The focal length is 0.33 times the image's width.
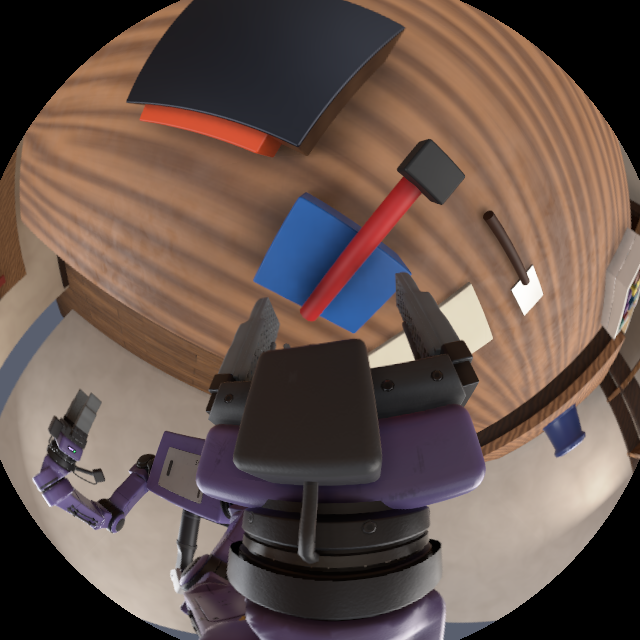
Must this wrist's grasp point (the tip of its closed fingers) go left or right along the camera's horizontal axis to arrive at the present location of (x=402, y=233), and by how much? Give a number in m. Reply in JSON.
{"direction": "right", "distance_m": 0.078}

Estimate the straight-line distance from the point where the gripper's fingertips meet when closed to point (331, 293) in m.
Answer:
0.014

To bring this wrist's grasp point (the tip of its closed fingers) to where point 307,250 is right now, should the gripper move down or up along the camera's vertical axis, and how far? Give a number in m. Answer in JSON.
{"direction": "up", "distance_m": 0.043}

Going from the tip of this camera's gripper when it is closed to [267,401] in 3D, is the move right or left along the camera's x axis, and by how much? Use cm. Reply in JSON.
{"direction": "left", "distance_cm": 2.2}

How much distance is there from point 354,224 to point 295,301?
93 millimetres

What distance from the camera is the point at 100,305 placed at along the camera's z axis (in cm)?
134.6

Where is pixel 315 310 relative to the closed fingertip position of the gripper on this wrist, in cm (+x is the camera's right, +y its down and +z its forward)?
(-1.4, 0.7, 2.4)

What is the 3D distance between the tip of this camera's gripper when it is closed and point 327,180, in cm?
11.9

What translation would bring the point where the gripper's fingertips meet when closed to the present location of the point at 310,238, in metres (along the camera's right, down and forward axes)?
(-0.018, -0.051, 0.005)

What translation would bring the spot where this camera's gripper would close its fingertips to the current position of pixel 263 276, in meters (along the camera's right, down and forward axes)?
(-0.062, -0.025, 0.028)

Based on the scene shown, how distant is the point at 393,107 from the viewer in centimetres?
11.5

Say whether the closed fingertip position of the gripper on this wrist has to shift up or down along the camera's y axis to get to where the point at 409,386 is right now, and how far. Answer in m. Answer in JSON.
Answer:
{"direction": "down", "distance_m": 0.037}

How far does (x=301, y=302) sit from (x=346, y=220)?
0.088 m

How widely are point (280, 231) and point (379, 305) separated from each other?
0.115m

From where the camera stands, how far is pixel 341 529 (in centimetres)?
3.0

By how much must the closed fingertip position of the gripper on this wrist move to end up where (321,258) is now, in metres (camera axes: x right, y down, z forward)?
(-0.009, -0.037, 0.016)

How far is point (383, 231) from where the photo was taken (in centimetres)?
13.4

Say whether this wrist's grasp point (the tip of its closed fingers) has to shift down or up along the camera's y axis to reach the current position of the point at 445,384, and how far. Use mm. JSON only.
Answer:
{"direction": "down", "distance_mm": 36}

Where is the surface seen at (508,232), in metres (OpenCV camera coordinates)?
(0.244, -0.113, 0.177)

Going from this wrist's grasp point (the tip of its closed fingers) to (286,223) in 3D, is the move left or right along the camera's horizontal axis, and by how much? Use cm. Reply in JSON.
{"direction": "left", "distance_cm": 3.7}
